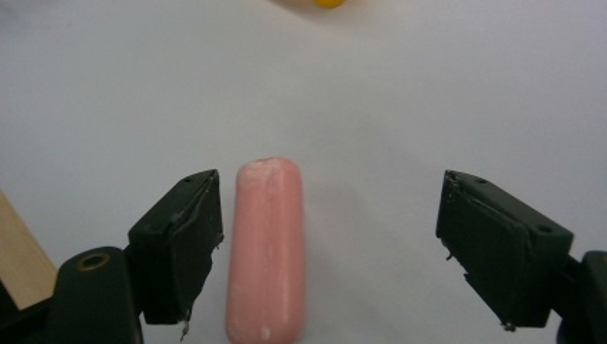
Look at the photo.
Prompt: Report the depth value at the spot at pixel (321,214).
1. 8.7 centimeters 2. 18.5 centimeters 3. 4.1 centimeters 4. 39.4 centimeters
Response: 2.

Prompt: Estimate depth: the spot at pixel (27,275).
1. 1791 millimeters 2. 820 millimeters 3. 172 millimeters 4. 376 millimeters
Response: 3.

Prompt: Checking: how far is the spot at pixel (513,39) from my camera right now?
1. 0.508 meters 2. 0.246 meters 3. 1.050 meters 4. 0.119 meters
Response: 2.

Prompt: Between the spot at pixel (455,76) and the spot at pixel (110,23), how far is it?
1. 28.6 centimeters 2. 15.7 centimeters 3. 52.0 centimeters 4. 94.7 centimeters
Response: 1.

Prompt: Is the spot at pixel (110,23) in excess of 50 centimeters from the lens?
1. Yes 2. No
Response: 2.

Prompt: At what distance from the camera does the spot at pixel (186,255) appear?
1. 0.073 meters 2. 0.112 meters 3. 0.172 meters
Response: 1.

